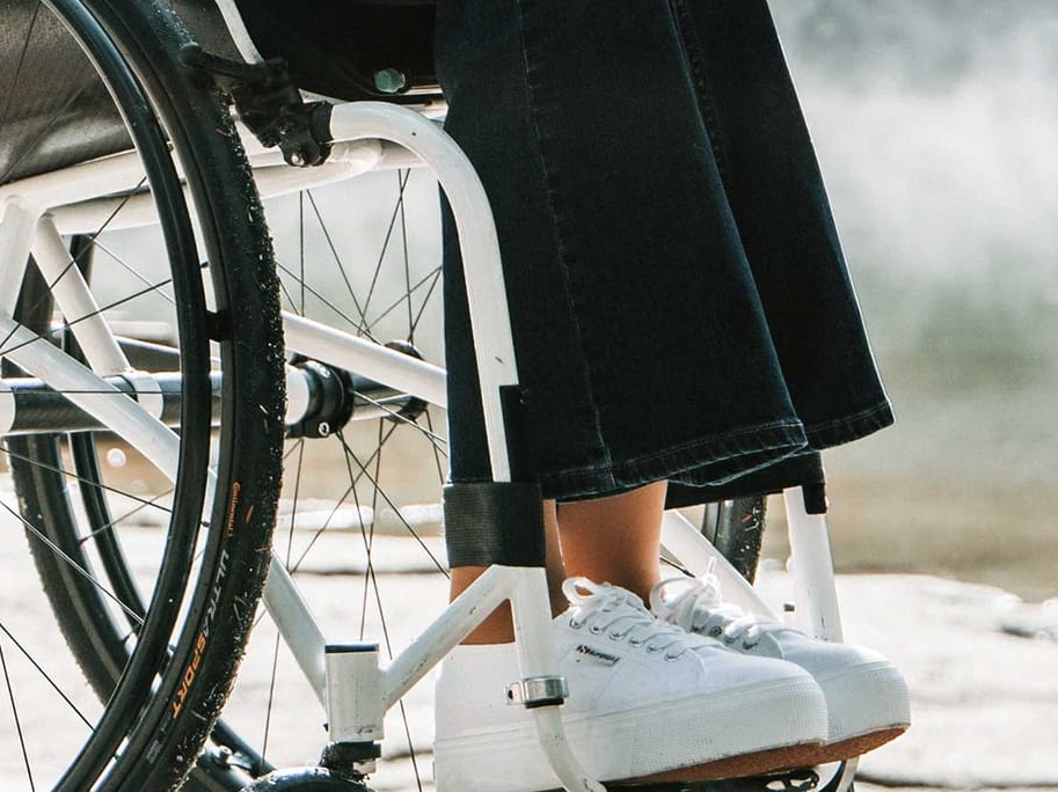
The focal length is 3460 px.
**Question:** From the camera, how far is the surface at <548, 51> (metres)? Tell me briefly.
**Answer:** I'd estimate 2.28 meters.

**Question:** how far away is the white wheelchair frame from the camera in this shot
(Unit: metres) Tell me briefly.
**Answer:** Looks like 2.27 meters.

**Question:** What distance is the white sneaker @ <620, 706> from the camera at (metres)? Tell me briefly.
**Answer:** That's 2.26 meters.

